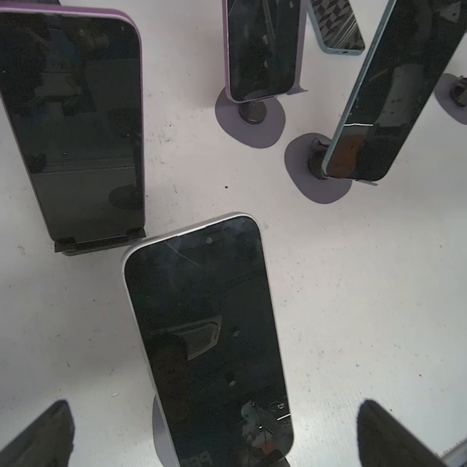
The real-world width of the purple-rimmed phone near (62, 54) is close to 7.2 cm.
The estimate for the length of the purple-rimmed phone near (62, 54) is 16.5 cm.
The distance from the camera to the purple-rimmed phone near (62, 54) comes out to 15.2 cm.
